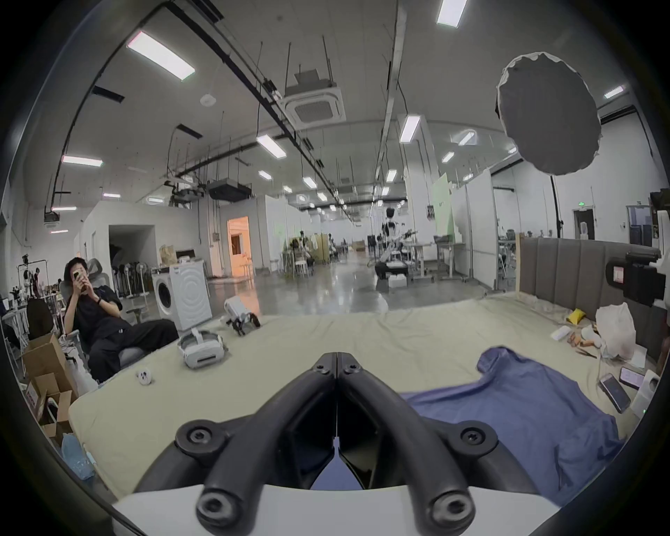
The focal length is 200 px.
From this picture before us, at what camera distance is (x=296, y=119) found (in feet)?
9.505

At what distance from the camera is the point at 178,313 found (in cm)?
184.5

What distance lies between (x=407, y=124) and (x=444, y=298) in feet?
12.057

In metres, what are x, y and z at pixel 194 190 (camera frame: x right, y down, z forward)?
(-5.115, -2.854, 5.645)

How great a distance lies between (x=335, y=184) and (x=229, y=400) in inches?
324.15

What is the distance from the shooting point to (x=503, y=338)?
0.534 metres

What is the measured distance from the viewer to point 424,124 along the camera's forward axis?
487.3 cm

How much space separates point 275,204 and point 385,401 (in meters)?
7.690

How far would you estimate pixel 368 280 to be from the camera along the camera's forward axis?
14.061ft

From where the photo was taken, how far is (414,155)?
208.13 inches

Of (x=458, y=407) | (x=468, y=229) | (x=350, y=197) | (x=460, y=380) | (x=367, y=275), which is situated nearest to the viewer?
(x=458, y=407)

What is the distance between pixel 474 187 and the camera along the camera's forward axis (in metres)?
2.536

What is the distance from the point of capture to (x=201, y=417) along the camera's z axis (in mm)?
330

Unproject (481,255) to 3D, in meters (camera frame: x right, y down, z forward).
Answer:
(2.365, -0.214, 2.632)

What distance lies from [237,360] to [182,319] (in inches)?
77.07

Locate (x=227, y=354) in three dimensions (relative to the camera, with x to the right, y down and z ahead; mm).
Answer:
(-434, 347, 676)

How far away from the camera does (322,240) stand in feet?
22.832

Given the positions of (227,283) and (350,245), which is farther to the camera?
(350,245)

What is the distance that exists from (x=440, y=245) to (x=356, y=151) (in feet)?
15.973

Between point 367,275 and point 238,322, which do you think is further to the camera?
point 367,275

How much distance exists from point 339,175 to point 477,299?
7.692m

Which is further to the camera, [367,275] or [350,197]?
[350,197]

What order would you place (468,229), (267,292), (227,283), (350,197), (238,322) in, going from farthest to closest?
(350,197) → (227,283) → (267,292) → (468,229) → (238,322)
